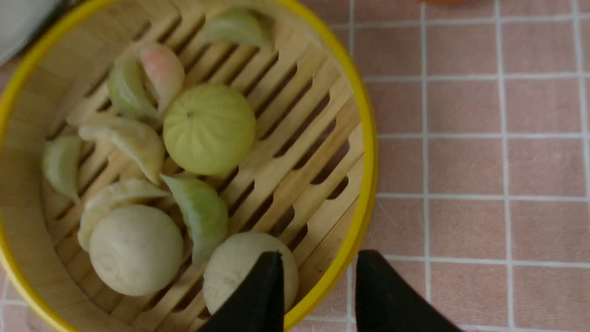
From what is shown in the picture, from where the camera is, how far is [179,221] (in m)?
0.252

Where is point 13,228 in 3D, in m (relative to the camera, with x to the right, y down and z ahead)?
(-0.168, 0.032, 0.243)

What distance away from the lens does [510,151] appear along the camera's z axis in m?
0.265

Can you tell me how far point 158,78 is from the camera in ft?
0.860

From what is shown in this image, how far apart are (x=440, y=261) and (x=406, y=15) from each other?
166 millimetres

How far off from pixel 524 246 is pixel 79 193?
281 millimetres

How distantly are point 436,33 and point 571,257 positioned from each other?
0.164 meters

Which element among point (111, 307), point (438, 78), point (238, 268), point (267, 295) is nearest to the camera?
point (267, 295)

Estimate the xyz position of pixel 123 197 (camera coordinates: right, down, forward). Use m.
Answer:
(-0.105, 0.014, 0.244)

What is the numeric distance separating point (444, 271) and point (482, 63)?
13.7 centimetres

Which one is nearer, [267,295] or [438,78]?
[267,295]

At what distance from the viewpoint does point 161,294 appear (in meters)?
0.254

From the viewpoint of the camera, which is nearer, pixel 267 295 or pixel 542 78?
pixel 267 295

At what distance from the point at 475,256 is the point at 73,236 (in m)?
0.251

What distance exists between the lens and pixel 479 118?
0.270 metres

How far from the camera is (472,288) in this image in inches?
10.17

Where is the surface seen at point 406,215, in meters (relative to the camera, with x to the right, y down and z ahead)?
(0.066, 0.027, 0.269)

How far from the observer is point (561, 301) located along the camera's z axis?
0.251 m

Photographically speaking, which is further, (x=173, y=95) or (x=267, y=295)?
(x=173, y=95)

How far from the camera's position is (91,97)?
283mm

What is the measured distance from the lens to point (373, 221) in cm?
27.1

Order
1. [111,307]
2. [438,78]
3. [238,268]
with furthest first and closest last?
[438,78] > [111,307] > [238,268]

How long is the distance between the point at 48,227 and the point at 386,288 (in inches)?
9.79
